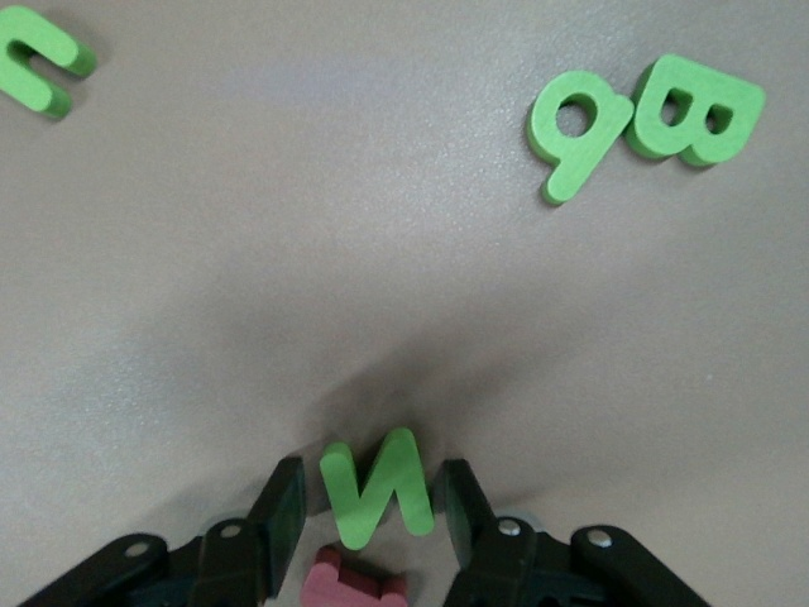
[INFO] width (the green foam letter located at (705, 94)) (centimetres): 3.2
